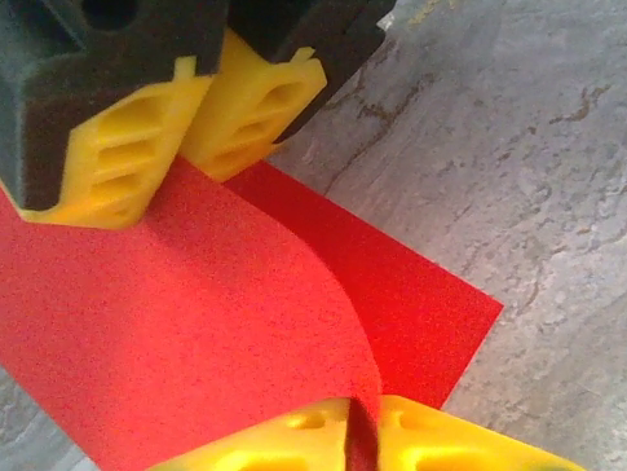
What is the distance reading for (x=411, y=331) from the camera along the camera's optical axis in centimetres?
12.3

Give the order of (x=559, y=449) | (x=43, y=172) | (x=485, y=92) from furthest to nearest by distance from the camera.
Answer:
(x=485, y=92)
(x=559, y=449)
(x=43, y=172)

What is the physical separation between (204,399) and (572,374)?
0.088 meters

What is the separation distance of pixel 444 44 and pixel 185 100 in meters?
0.088

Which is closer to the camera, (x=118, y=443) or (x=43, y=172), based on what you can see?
(x=43, y=172)

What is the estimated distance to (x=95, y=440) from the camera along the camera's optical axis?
0.151 m

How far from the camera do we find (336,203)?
5.45 inches

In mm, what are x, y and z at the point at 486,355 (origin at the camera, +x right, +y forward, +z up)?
(41, 117, -28)

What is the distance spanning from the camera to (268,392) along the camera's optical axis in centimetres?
11.8

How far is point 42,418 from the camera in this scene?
0.527 ft

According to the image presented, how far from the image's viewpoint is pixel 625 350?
0.351ft

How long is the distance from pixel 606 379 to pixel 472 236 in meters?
0.044

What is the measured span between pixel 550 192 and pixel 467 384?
5.1 centimetres

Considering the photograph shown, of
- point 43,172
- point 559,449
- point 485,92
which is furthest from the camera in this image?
point 485,92

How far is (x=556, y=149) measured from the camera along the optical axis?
0.120 metres

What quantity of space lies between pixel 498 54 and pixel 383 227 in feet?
0.179

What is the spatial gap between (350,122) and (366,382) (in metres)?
0.073

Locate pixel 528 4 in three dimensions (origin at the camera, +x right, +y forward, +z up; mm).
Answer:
(57, 129, 61)

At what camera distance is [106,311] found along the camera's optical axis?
0.466ft

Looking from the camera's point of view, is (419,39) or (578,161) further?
(419,39)

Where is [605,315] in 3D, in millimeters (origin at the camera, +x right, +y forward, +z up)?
(66, 110, -18)

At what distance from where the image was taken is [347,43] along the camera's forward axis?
8.4 cm

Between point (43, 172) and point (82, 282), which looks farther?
point (82, 282)
